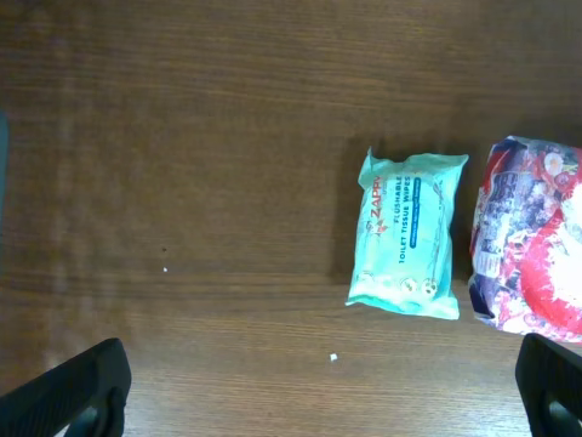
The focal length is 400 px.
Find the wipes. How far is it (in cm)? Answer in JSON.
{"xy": [408, 231], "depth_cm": 27.8}
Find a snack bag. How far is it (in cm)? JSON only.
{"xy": [574, 249], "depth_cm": 25.7}
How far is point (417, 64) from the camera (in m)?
0.315
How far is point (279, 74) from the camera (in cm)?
31.5
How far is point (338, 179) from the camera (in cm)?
31.7
